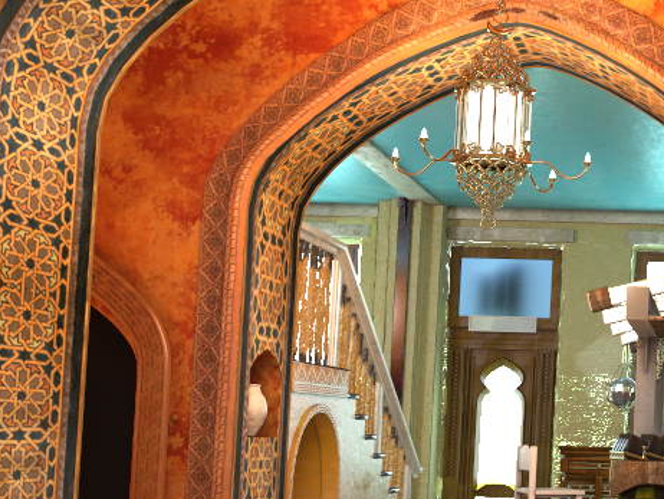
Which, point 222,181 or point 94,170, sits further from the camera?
point 222,181

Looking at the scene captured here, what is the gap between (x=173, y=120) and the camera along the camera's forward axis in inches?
377

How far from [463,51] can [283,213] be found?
186 centimetres

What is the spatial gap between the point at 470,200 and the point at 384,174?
1.82 metres

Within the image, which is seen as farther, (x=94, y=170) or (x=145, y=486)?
(x=145, y=486)

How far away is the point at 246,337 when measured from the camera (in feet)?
30.7

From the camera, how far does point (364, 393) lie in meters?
12.5

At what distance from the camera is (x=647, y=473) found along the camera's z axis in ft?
30.8

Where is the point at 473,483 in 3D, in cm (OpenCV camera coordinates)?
(184, 312, 1650)

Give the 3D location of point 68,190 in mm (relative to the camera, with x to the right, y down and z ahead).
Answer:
(-1294, -277, 7065)

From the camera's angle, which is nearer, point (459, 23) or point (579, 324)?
point (459, 23)

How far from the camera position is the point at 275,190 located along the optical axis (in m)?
9.76

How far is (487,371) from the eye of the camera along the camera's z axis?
1670 centimetres

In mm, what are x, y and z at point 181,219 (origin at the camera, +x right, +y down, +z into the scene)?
(-1010, -191, 9444)

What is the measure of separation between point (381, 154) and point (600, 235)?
387 centimetres

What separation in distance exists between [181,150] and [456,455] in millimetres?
8232

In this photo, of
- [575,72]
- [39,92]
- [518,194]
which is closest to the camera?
[39,92]

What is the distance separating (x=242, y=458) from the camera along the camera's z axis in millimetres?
9273

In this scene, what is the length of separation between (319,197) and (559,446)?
4.60 metres

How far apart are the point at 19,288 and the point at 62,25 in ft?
4.24

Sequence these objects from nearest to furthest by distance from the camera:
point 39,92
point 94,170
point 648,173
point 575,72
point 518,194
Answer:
1. point 39,92
2. point 94,170
3. point 575,72
4. point 648,173
5. point 518,194

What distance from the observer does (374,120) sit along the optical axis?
33.0 ft

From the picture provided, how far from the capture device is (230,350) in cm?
914
